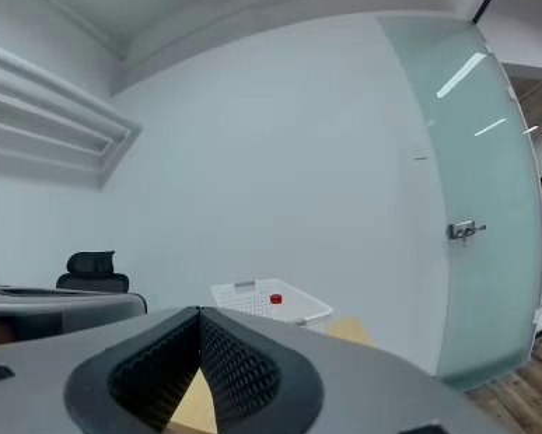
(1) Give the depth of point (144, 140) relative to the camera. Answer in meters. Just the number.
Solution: 1.333
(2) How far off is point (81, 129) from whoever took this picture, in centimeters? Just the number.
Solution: 109.0
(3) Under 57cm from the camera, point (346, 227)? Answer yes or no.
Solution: No
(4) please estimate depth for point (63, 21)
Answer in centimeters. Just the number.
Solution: 78.6
